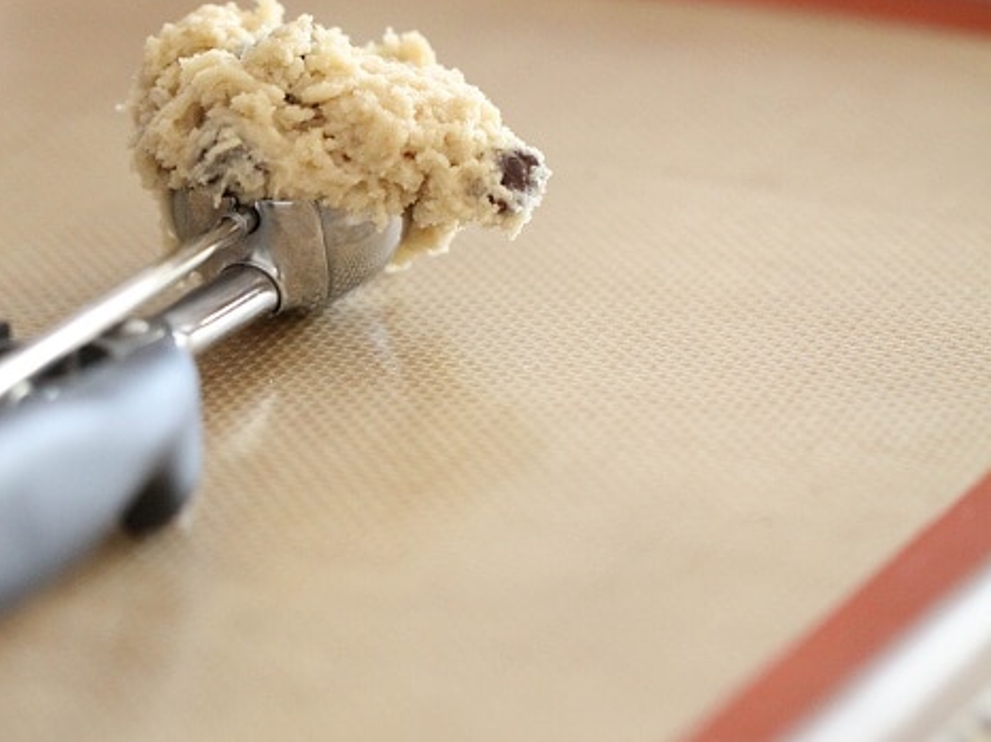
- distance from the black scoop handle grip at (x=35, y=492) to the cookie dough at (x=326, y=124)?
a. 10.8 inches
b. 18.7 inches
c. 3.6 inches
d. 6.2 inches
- c
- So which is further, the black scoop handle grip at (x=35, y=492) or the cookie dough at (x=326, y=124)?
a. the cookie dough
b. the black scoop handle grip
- a
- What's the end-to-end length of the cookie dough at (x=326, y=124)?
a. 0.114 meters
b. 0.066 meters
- b
